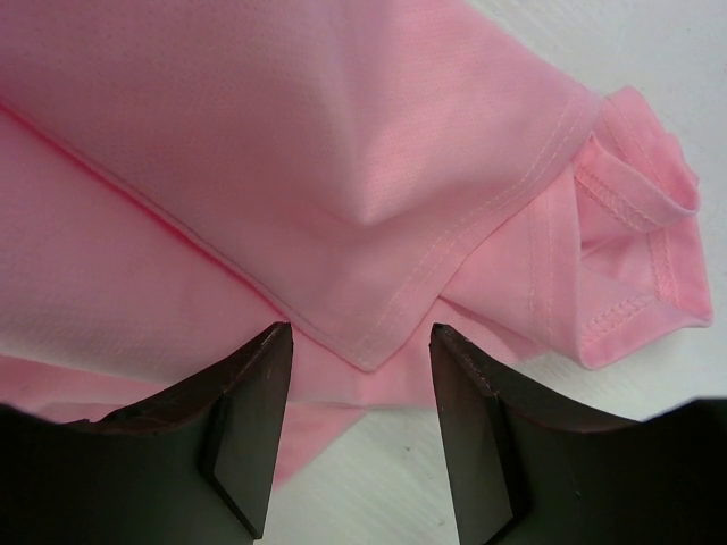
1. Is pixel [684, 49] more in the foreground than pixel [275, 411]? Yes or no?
no
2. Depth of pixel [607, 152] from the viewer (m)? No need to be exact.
0.20
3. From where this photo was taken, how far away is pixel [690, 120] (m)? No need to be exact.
0.20
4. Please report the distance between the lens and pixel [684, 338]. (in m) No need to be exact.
0.20
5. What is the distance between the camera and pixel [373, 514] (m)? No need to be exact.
0.19
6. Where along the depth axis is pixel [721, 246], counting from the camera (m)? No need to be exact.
0.20
